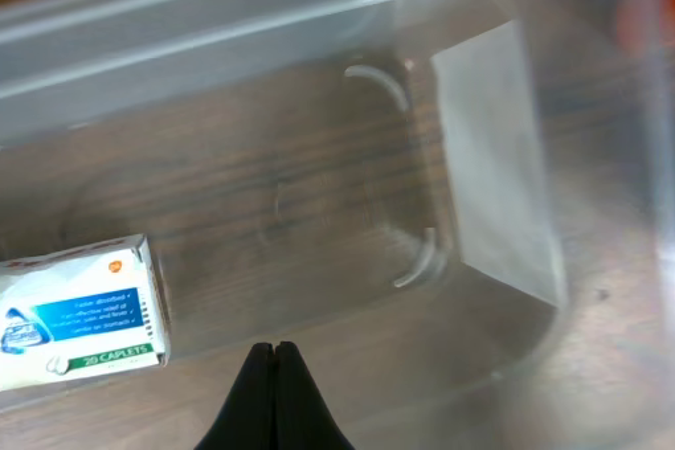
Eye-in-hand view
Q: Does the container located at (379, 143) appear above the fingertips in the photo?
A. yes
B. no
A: A
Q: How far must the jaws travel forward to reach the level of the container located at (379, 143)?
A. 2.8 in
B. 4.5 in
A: B
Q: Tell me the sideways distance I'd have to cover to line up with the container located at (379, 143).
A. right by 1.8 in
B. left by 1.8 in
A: A
